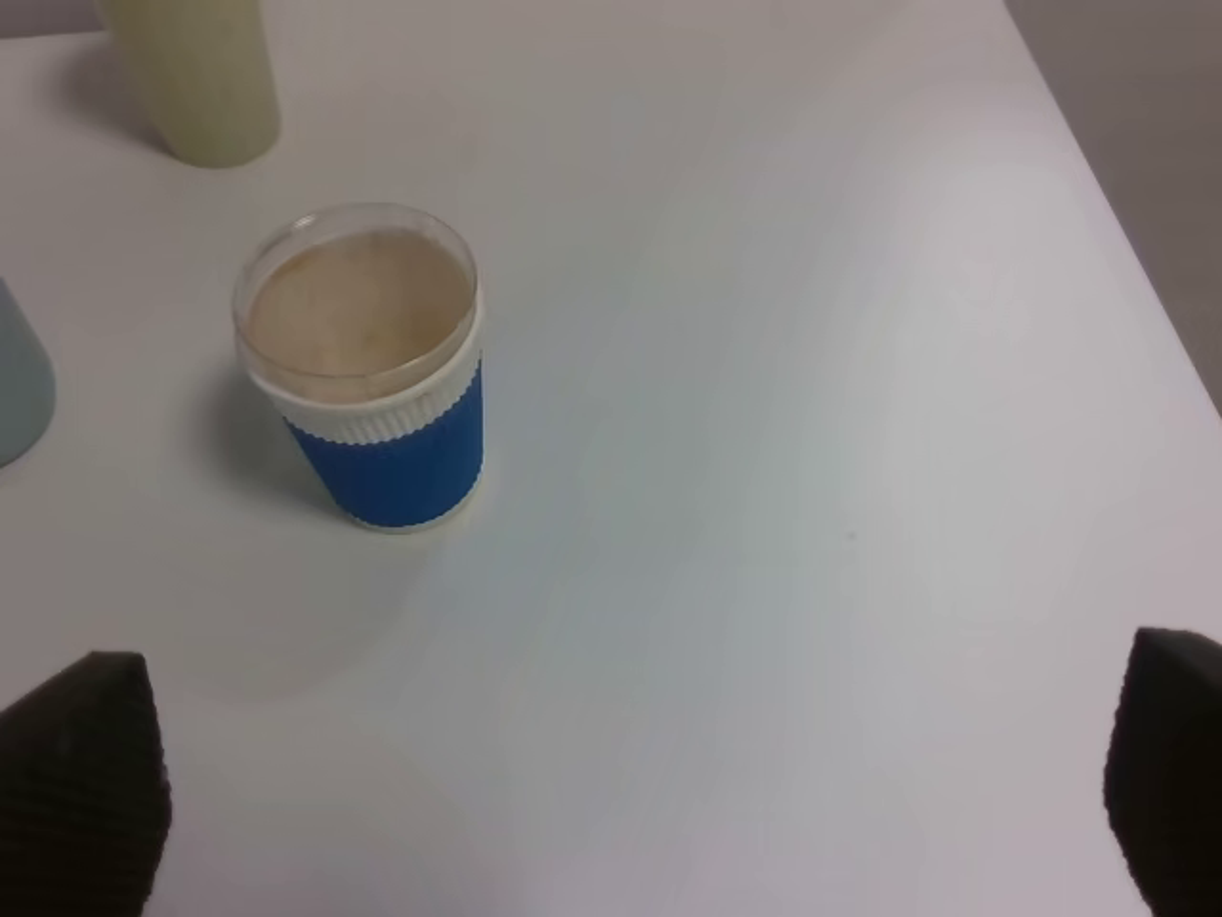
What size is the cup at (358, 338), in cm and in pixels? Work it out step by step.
Real size ≈ 10.5 cm
Edges: (358, 205), (358, 520)
Size in the image = 520 − 205 = 315 px
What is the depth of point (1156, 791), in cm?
11.2
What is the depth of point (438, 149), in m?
0.528
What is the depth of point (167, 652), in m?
0.372
